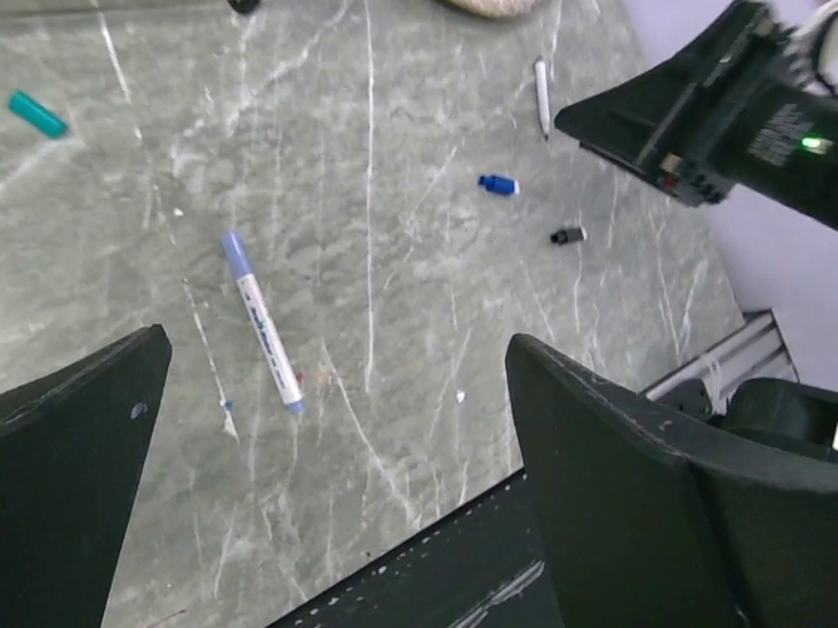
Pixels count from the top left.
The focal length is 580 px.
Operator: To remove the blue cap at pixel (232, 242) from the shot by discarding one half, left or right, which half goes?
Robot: left
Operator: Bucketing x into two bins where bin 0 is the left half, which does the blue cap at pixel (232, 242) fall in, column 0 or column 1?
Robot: column 0
